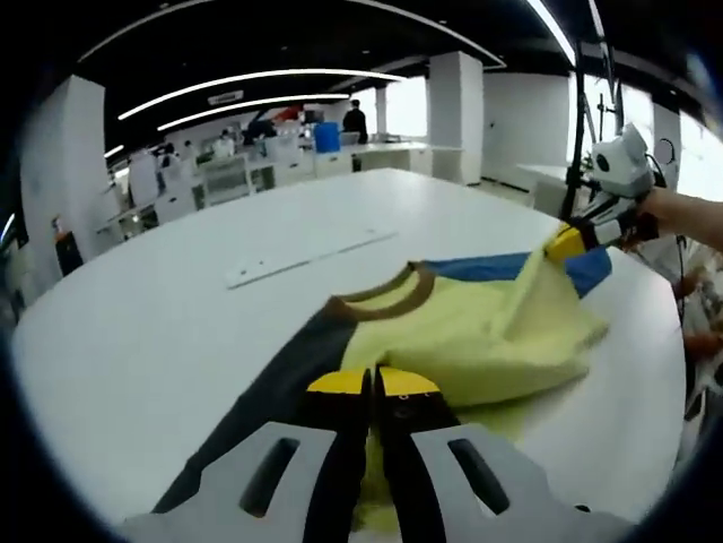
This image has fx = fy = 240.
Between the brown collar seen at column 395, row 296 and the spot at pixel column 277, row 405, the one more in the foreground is the spot at pixel column 277, row 405.
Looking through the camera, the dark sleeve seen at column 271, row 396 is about 16 cm away.
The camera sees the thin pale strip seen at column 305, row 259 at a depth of 35 cm.
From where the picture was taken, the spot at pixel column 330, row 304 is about 25 cm away.
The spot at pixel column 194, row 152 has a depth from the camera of 411 cm.
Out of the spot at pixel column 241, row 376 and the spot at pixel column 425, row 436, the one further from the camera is the spot at pixel column 241, row 376.
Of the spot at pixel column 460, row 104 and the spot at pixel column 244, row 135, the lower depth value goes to the spot at pixel column 460, row 104.
